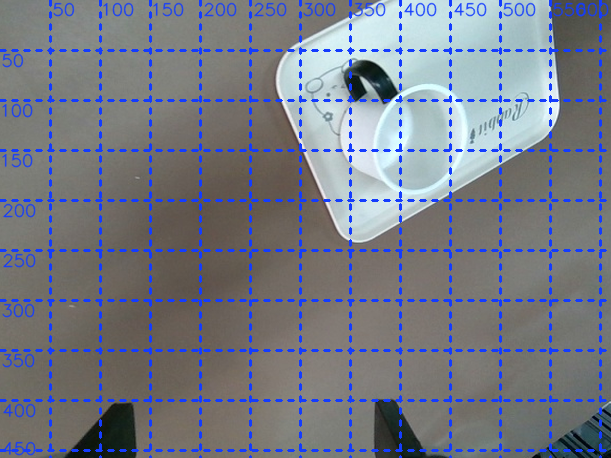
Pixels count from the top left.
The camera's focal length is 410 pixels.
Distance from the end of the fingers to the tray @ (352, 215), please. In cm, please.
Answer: 32.6
